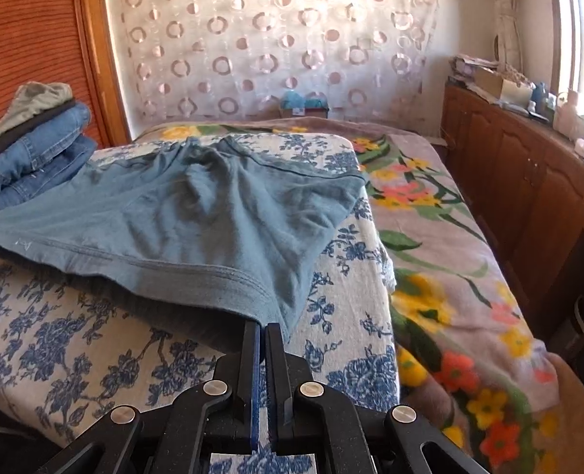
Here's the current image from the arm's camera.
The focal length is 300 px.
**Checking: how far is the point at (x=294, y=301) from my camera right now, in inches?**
Roughly 7.0 in

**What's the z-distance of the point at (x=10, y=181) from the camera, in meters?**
Roughly 0.293 m

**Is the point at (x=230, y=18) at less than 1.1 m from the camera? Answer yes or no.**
No

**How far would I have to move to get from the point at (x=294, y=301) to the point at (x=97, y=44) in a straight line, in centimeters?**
Roughly 236.0 cm

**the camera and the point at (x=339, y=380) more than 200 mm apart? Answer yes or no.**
No

